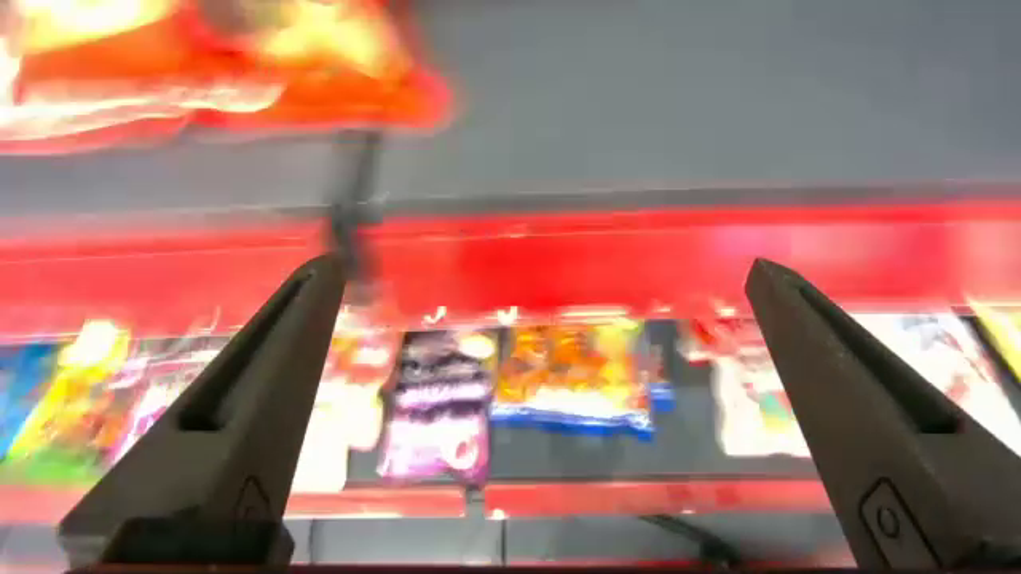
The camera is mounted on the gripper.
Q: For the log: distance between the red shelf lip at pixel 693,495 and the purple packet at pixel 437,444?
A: 23.8 cm
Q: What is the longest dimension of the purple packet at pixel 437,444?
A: 9.8 cm
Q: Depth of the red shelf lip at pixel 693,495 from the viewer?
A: 47.7 cm
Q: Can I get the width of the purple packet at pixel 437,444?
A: 5.6 cm
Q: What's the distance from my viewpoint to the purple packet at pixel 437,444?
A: 48.7 cm
